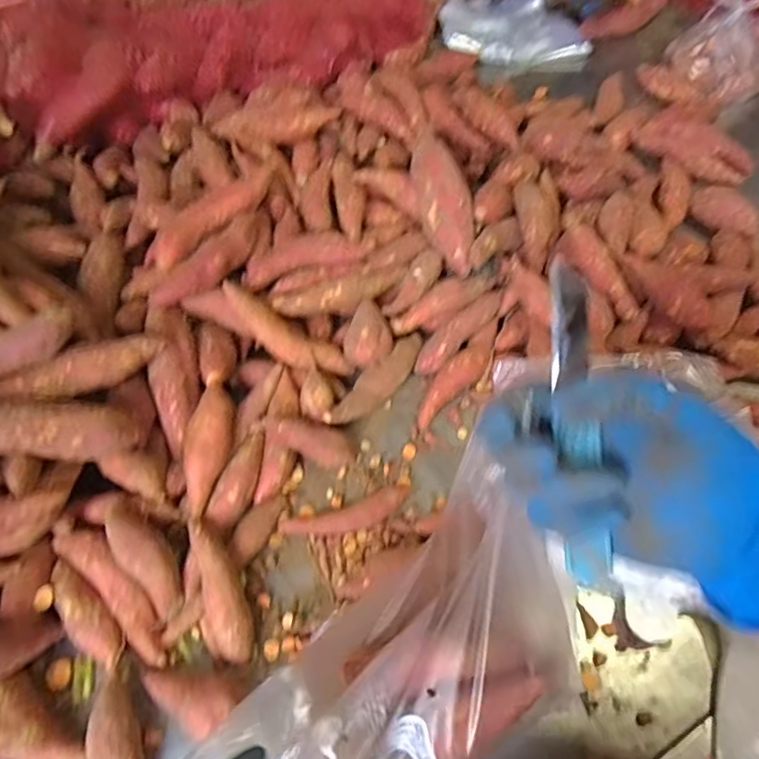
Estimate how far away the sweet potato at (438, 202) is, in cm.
64.2
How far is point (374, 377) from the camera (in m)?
0.600
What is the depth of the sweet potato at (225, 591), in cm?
51.1
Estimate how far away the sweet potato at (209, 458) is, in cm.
55.4
